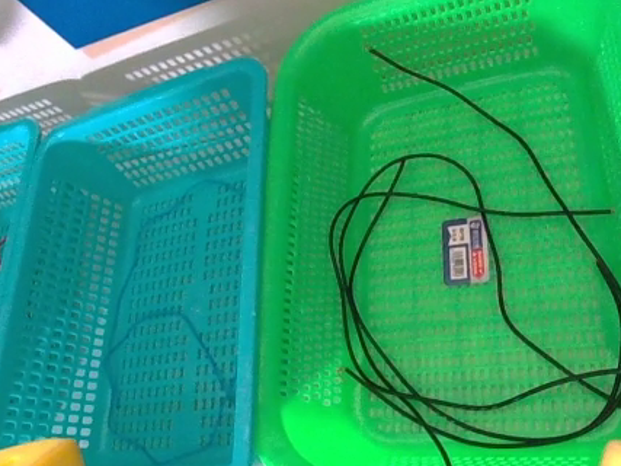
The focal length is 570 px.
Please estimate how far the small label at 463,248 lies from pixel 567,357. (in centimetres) ~11.2 centimetres
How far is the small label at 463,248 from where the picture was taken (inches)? That's 17.3 inches.
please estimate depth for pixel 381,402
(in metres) It's 0.424 metres away.
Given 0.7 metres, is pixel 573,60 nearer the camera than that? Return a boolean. True
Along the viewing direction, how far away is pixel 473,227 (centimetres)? That's 44.3 centimetres.
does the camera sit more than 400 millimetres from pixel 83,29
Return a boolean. True
